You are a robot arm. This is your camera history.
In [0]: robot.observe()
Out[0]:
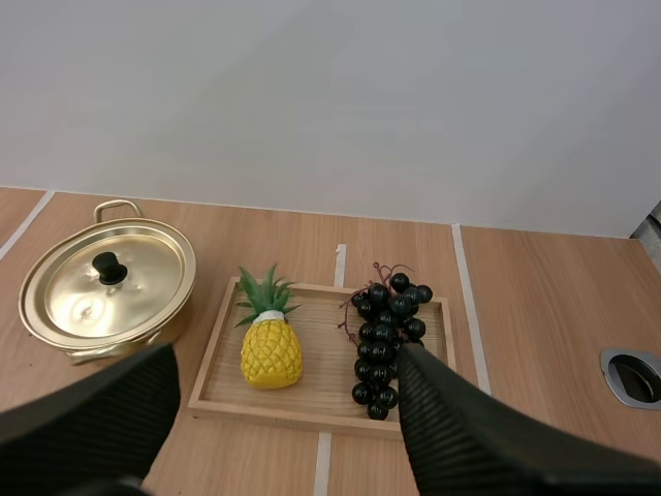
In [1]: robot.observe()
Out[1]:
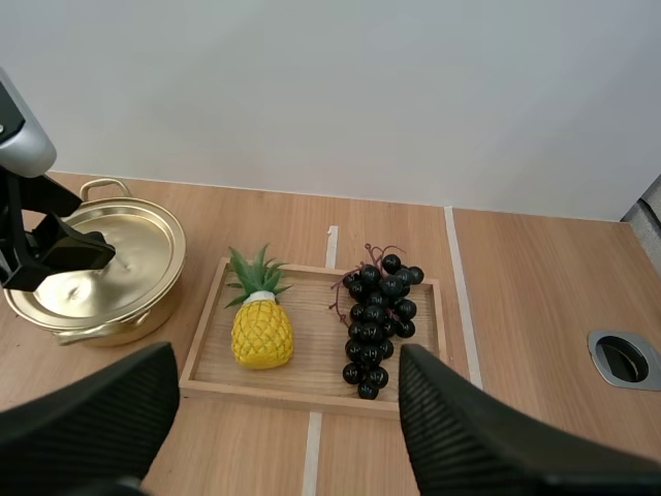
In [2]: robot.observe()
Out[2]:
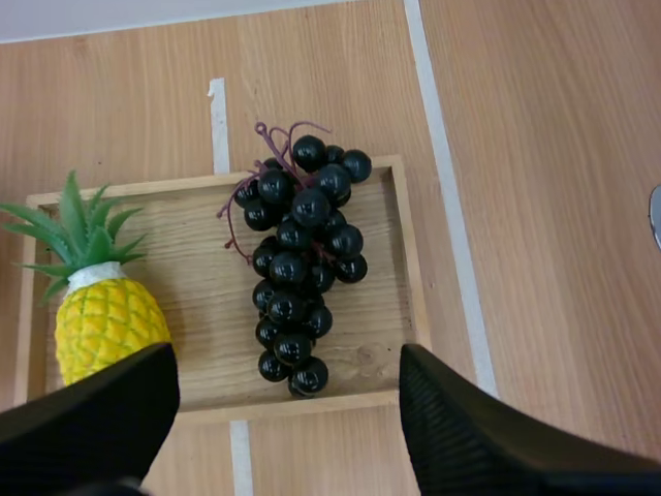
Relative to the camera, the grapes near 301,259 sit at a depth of 0.23 m.
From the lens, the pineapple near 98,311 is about 0.22 m away.
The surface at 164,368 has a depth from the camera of 0.11 m.
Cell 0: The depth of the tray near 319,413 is 0.40 m.
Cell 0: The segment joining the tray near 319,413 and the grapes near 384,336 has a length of 0.10 m.
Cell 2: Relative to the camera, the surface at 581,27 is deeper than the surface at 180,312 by 0.04 m.
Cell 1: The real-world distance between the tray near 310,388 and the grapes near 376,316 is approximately 0.10 m.
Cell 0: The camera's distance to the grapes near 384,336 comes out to 0.40 m.
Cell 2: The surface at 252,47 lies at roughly 0.32 m from the camera.
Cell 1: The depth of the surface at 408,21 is 0.40 m.
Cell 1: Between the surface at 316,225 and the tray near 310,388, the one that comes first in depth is the tray near 310,388.
